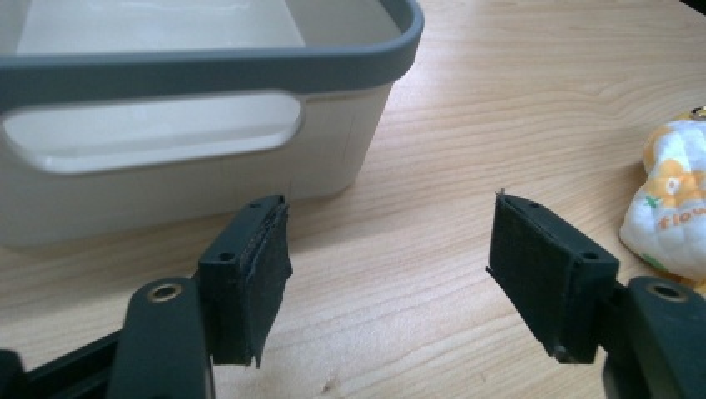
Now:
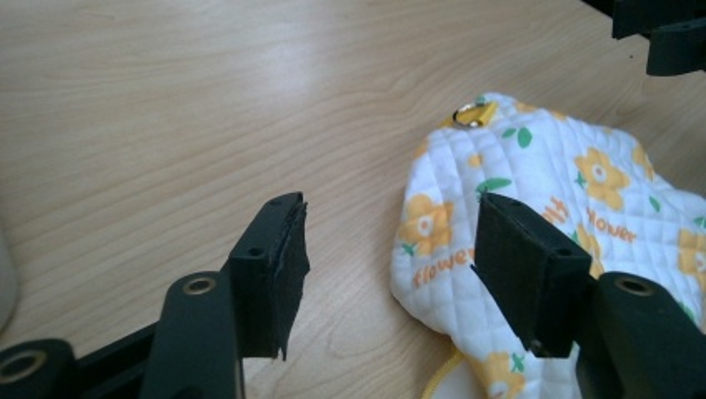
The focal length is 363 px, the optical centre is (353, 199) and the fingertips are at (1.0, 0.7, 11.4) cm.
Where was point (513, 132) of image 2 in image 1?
out of view
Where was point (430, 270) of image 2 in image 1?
[681, 216]
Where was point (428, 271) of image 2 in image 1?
[679, 217]
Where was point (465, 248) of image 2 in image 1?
out of view
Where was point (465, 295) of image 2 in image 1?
out of view
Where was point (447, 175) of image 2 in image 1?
[697, 150]
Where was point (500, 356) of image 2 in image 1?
out of view
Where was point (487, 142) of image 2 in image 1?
out of view
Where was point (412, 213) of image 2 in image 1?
[663, 172]
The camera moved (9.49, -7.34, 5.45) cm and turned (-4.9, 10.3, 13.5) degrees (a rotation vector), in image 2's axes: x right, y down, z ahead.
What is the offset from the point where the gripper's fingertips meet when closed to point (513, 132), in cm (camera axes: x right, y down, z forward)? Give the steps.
In image 1: out of view, so can't triangulate
Depth by eye ~ 16.6 cm
Right of the camera = (x - centre x) * depth / focal length = (513 - 353) * 16.6 / 363 = 7.3 cm
Down from the camera = (y - centre y) * depth / focal length = (132 - 199) * 16.6 / 363 = -3.1 cm
Offset = (right, down, depth) - fingertips = (7.3, -3.1, 16.6) - (1.0, 0.7, 11.4) = (6.3, -3.8, 5.2) cm
Between the fingers? no
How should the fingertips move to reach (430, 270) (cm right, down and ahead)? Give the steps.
In image 1: (681, 216)
Lens distortion: small
Corrected for the turn = (681, 216) rotated by (4.9, -10.3, -13.5) degrees = (573, 124)
Disparity in y = 124 - 270 = -146 px
Pixels from centre = 124 - 199 = -75 px
Depth = (focal length * move down - pixels from centre * move ahead) / disparity = (363 * (-7.34) - (-75) * 5.45) / (-146) = (-2664.42 - (-408.75)) / (-146) = -2255.67 / (-146) = 15.4 cm
Right of the camera = (x - centre x) * depth / focal length = (430 - 353) * 15.4 / 363 = 3.3 cm
Down from the camera = (y - centre y) * depth / focal length = (270 - 199) * 15.4 / 363 = 3.0 cm
Offset = (right, down, depth) - fingertips = (3.3, 3.0, 15.4) - (1.0, 0.7, 11.4) = (2.3, 2.3, 4.0) cm
Between the fingers? no
